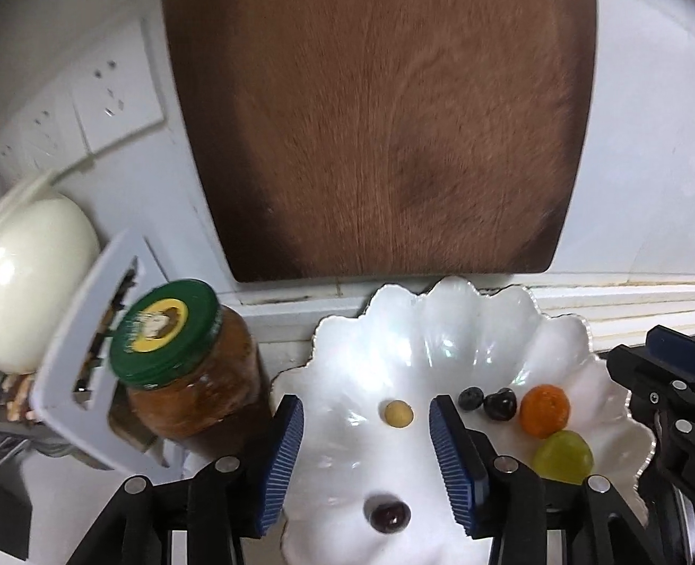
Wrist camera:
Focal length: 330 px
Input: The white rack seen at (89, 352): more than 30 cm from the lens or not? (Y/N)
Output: N.
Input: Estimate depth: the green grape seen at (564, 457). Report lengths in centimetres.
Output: 16.4 cm, roughly.
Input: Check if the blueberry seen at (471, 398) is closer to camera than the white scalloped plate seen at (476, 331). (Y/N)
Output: Y.
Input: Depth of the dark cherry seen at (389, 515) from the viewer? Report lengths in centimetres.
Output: 17.3 cm.
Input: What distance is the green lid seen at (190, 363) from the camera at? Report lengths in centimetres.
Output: About 15.7 cm.
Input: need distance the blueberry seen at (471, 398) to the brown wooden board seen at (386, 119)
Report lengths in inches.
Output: Around 8.5 in, point to point.
